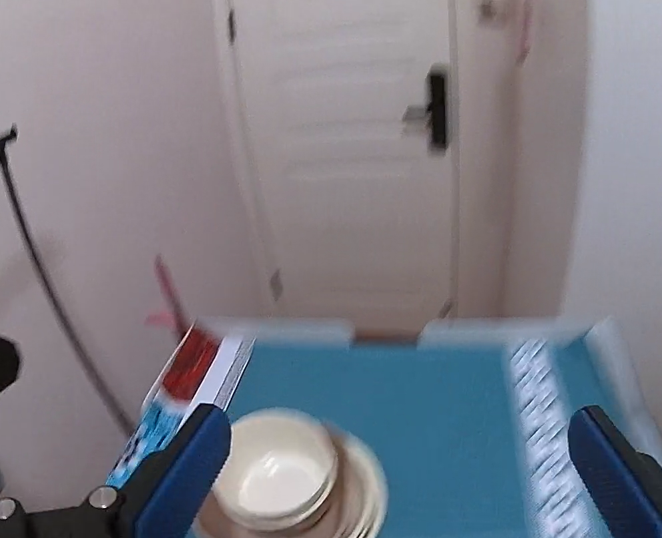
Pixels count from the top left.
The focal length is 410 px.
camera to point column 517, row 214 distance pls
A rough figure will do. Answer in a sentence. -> Point column 517, row 214 is at a depth of 1225 mm.
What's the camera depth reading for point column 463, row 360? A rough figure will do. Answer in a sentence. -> The distance from the camera to point column 463, row 360 is 575 mm.
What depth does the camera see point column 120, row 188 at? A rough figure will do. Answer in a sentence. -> From the viewpoint of this photo, point column 120, row 188 is 987 mm away.
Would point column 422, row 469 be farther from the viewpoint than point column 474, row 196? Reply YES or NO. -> NO
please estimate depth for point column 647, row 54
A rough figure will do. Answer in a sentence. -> Looking through the camera, point column 647, row 54 is about 411 mm away.
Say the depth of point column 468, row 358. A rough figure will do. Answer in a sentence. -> Point column 468, row 358 lies at roughly 576 mm from the camera.
